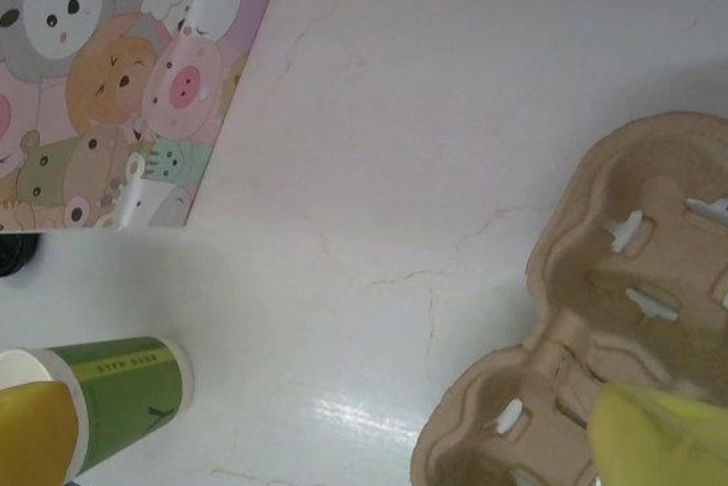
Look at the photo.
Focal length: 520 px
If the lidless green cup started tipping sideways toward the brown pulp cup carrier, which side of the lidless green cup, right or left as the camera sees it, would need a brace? right
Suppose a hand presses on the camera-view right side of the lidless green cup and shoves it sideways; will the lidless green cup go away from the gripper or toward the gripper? away from the gripper
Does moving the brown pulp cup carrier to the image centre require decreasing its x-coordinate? yes
